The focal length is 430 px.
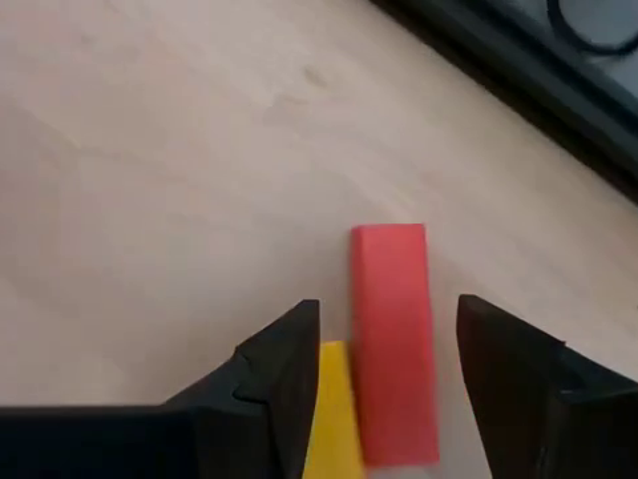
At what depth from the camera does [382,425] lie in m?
0.125

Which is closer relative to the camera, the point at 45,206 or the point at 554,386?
the point at 554,386

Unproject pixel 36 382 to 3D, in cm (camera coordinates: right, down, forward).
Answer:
(-8.7, 4.4, 13.6)

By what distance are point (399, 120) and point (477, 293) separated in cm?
6.7

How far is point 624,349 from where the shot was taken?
0.147 metres

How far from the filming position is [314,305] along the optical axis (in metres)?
0.103

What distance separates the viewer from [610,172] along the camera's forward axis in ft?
0.488

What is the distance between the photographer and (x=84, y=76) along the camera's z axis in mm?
149

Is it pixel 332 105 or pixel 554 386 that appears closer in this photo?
pixel 554 386

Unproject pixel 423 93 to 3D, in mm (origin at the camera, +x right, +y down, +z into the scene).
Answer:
(38, -53, 155)

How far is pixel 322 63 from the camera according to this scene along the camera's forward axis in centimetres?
15.5

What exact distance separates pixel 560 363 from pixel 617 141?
10.9 centimetres

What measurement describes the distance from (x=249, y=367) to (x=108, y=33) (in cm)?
13.6

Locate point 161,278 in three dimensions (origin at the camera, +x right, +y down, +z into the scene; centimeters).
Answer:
(-5.1, 1.3, 14.2)

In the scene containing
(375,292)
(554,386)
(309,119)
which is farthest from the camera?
(309,119)

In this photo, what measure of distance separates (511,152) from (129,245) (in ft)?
0.448

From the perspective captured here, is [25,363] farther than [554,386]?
Yes

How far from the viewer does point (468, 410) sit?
0.142 metres

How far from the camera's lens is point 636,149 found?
13.9cm

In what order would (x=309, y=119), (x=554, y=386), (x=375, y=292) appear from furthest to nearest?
(x=309, y=119) → (x=375, y=292) → (x=554, y=386)

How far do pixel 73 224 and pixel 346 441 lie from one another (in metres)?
0.110

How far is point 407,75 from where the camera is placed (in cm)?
15.6

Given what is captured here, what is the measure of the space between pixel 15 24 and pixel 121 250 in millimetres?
86
